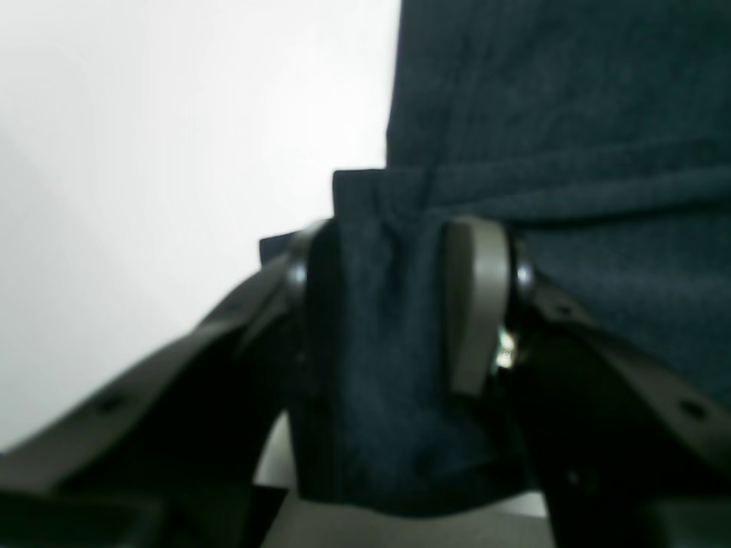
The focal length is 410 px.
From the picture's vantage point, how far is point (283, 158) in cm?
14.3

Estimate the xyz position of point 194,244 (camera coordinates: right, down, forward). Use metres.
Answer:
(-0.062, -0.011, 0.158)

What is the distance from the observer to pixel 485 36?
115mm

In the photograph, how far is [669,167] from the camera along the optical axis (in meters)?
0.112

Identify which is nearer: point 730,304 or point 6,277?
point 730,304

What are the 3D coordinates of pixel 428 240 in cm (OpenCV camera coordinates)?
(1.9, -1.0, 12.2)

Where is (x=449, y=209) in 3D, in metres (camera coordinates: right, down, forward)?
(0.025, -0.019, 0.121)

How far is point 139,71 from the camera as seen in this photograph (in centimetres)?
14.6

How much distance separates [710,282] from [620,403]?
8.2 centimetres

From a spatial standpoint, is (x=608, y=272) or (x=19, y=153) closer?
(x=608, y=272)

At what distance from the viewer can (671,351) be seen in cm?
10.9

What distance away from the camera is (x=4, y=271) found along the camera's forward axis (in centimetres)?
18.0

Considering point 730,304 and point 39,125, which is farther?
point 39,125

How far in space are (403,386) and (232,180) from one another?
0.092 m

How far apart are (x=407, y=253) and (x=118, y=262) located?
11.5 cm

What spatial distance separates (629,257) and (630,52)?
58mm

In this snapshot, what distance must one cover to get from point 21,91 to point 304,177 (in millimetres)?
108

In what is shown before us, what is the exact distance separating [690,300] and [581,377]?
0.229ft

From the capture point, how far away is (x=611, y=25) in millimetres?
110

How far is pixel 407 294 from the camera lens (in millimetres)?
127

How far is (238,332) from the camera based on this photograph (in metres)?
0.080
